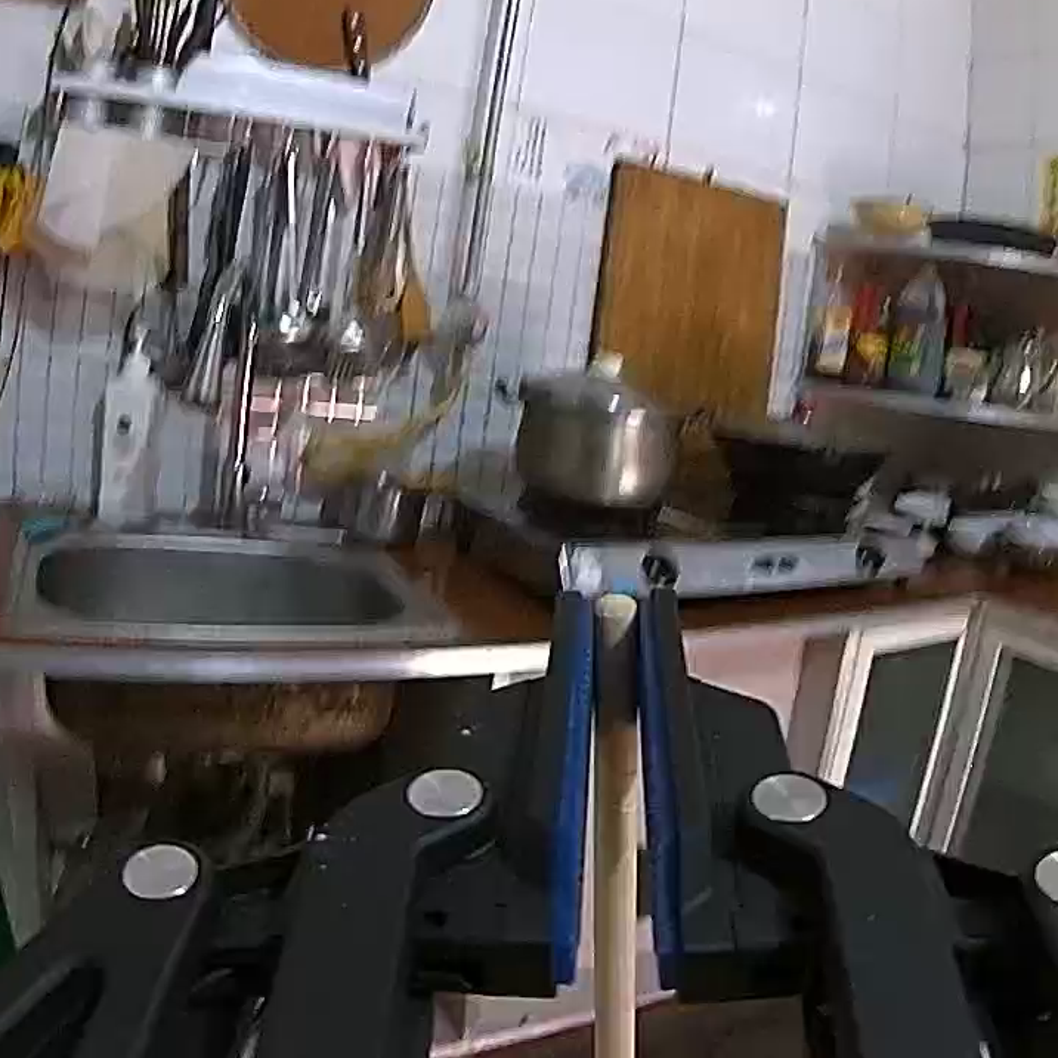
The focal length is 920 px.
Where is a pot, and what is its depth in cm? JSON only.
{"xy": [597, 445], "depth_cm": 125.7}
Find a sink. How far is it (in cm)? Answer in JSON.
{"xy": [213, 585], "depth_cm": 102.8}
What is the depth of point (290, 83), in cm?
129.7
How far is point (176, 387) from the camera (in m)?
1.263
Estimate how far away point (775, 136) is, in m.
1.887
